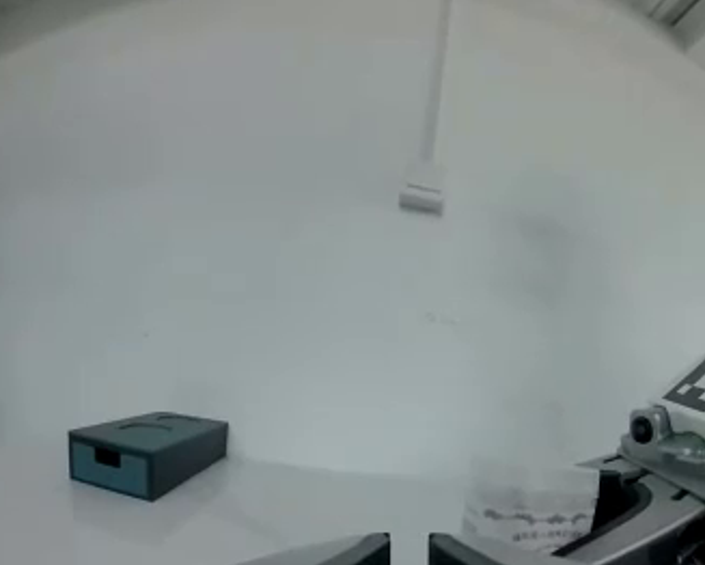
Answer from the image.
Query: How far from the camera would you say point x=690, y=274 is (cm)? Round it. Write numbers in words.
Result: Sixty-two centimetres
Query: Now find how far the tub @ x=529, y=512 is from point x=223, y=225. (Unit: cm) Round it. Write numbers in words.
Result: Seventy-one centimetres
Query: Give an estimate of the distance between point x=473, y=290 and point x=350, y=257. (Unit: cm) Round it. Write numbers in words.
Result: Twenty-five centimetres
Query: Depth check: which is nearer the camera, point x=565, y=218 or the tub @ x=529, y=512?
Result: The tub @ x=529, y=512
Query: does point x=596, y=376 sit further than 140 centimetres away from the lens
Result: No
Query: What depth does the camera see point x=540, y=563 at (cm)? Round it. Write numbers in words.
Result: Five centimetres
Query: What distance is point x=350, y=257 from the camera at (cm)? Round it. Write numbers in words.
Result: Sixty-five centimetres
